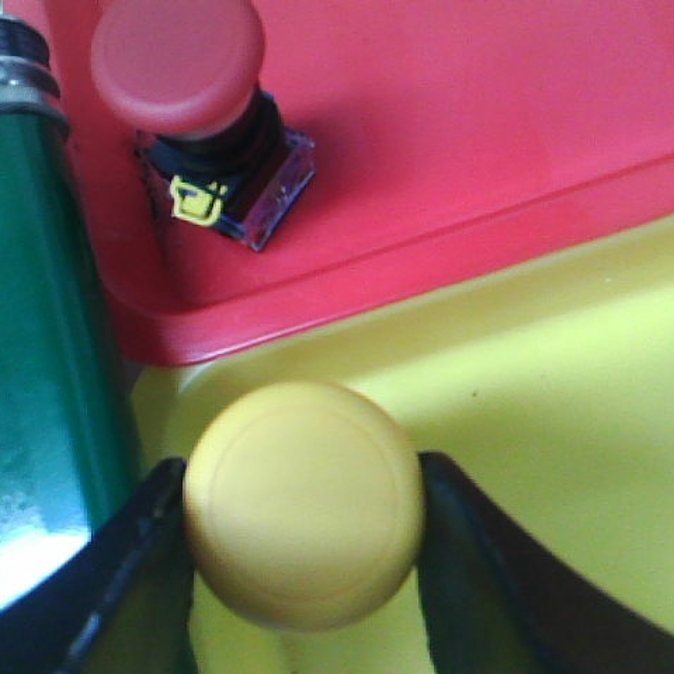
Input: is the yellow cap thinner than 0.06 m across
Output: yes
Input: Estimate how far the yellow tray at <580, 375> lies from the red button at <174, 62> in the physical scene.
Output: 0.139 m
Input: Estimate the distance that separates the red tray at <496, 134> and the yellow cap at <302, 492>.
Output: 0.161 m
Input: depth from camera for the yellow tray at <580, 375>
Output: 0.200 m
